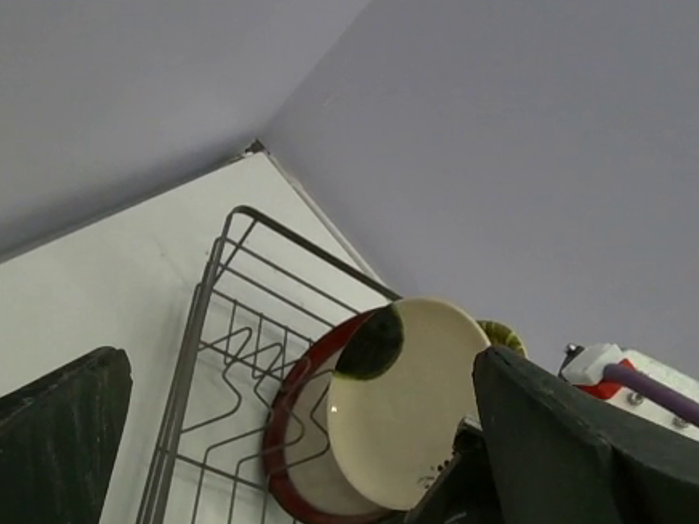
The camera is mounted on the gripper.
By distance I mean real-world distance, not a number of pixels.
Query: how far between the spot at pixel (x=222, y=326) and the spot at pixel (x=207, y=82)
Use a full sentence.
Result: As the crow flies, the spot at pixel (x=222, y=326) to the spot at pixel (x=207, y=82) is 8.7 inches.
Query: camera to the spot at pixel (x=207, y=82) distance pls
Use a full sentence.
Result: In camera coordinates, the spot at pixel (x=207, y=82) has a depth of 21.9 inches.
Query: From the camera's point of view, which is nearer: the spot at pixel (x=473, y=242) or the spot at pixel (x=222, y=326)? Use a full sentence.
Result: For the spot at pixel (x=473, y=242) versus the spot at pixel (x=222, y=326), closer to the camera is the spot at pixel (x=222, y=326).
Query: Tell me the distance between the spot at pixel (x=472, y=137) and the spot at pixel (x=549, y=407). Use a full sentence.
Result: The spot at pixel (x=472, y=137) and the spot at pixel (x=549, y=407) sit about 25.2 inches from each other.
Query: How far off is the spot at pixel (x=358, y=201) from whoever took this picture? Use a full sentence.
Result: Seen from the camera, the spot at pixel (x=358, y=201) lies at a depth of 31.8 inches.
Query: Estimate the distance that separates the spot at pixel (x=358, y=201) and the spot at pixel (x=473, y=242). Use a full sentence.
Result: From the spot at pixel (x=358, y=201) to the spot at pixel (x=473, y=242) it is 6.1 inches.
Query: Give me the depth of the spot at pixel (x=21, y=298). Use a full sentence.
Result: From the lens, the spot at pixel (x=21, y=298) is about 18.2 inches away.
